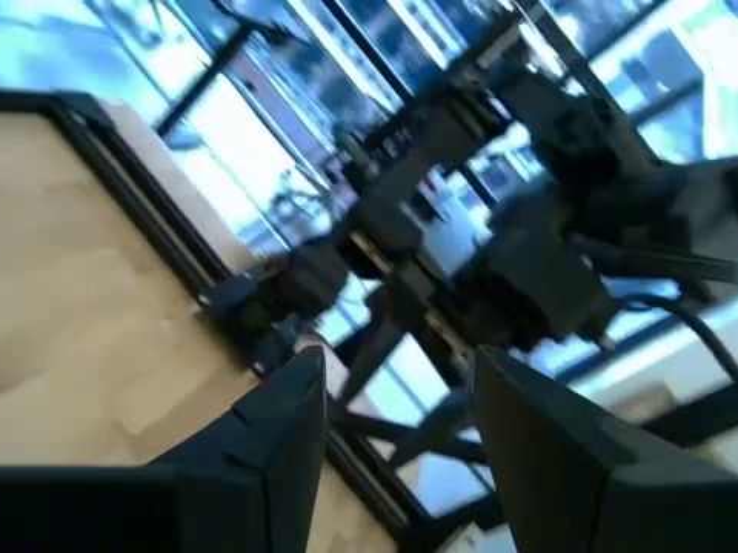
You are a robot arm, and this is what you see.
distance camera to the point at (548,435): 7 centimeters
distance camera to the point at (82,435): 42 centimeters
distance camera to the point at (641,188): 32 centimeters
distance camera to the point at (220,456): 6 centimeters
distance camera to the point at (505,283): 31 centimeters
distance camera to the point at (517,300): 31 centimeters
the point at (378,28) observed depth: 254 centimeters
